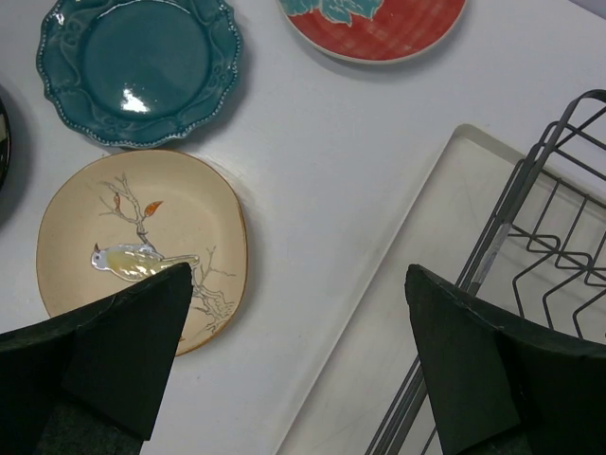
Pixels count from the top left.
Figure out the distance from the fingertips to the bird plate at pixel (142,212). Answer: About 11.1 in.
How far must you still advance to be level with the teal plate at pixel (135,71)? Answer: About 11.4 in.
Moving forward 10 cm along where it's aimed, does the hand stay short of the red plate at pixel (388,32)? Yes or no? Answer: Yes.
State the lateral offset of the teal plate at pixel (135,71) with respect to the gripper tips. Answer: Left: 7.1 in.
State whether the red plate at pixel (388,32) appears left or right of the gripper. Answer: Right.
